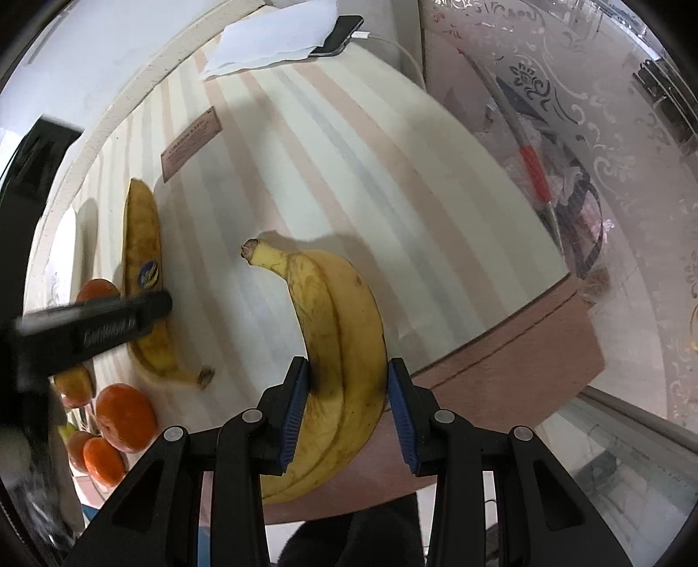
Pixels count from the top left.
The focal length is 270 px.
3D distance between pixel <282, 436> and pixel <256, 383> ... 8.1 cm
farther object (pixel <400, 254> | pixel <228, 278>) ... pixel <228, 278>
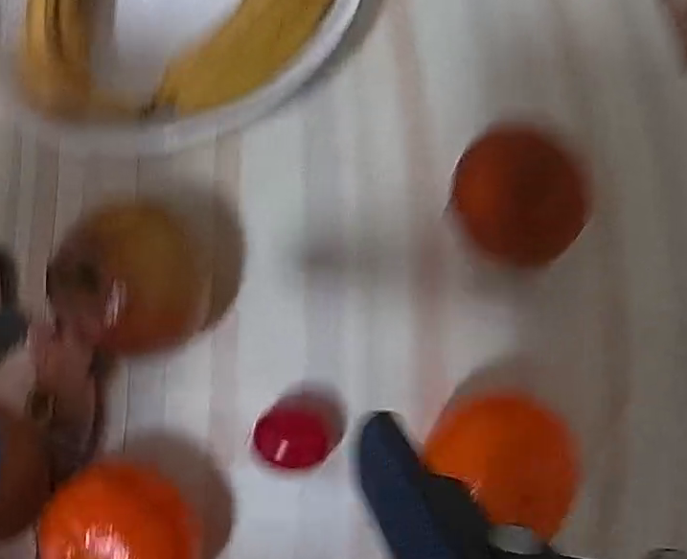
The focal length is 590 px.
3D distance between pixel <359, 537> and pixel <492, 271> ... 11.9 cm
farther object (pixel <652, 49> | pixel <293, 435>) ... pixel <652, 49>
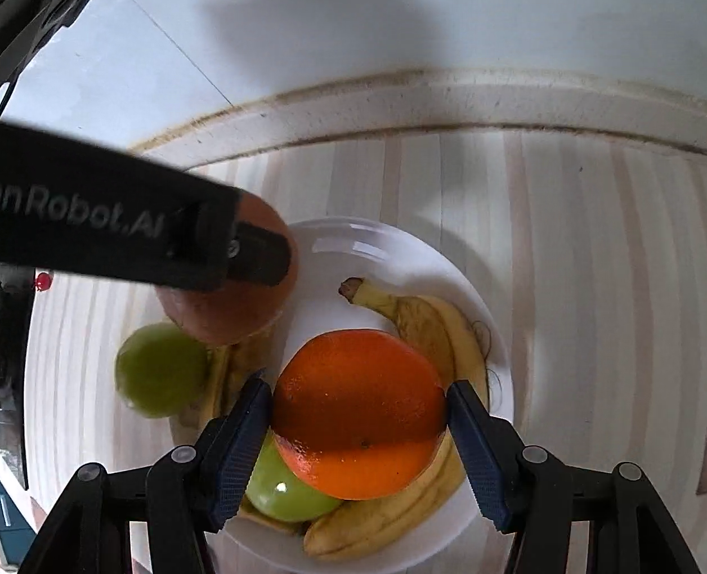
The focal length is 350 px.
3D distance between pixel <284, 83> and pixel <433, 44> ... 10.7 cm
farther object (pixel <159, 98> | pixel <573, 371>) ... pixel <159, 98>
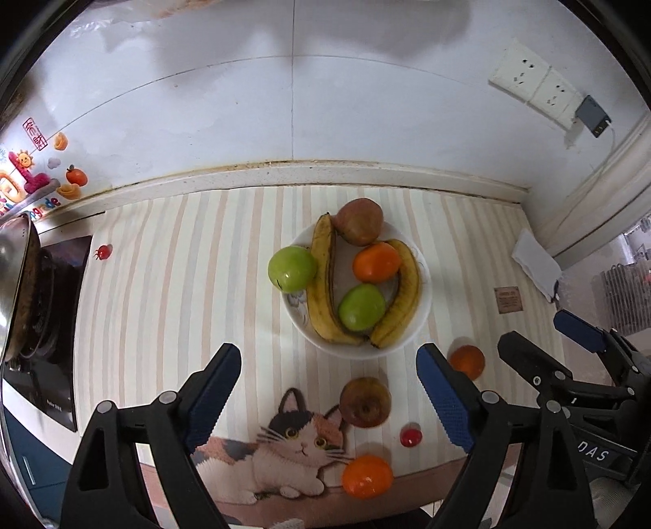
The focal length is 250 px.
3D distance between pixel <426, 226> and pixel <221, 284> ... 35.1 cm
farther object (pixel <344, 411> | pixel <337, 121>) ... pixel <337, 121>
